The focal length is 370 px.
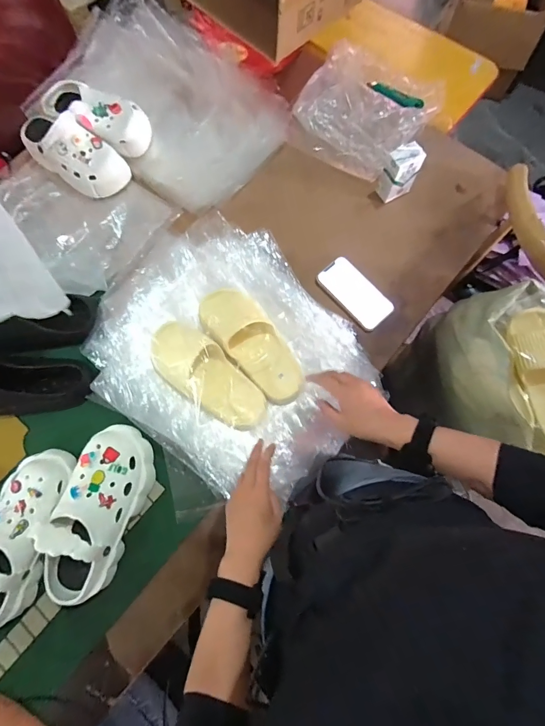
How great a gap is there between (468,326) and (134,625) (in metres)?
0.748

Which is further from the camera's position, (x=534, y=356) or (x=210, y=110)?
(x=210, y=110)

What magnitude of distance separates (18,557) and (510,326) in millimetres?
892

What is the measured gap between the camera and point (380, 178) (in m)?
0.777

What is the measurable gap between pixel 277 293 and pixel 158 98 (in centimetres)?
56.0

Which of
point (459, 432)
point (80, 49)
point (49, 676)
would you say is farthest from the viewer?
point (80, 49)

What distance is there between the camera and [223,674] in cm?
36.3

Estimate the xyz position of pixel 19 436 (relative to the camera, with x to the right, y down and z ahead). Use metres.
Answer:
(-0.472, 0.138, 0.685)

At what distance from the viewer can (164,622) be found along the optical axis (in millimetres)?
607

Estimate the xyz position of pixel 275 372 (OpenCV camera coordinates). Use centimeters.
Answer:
(0.5, 1.7, 65.4)

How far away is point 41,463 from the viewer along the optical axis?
61.6cm

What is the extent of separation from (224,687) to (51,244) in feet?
2.674

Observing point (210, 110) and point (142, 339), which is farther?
point (210, 110)

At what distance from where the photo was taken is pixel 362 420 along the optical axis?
497mm

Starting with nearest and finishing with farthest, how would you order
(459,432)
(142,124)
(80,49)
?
(459,432), (142,124), (80,49)

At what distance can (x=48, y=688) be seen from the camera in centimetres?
57.0

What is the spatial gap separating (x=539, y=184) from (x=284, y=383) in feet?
3.036

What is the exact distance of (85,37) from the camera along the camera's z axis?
87.2 cm

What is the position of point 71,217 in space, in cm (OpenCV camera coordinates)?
(-44.2, -32.0, 80.5)

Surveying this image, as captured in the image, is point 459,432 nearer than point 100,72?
Yes

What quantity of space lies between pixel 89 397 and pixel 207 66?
0.761 m

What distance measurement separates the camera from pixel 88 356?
0.657 meters

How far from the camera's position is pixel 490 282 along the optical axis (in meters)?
0.947
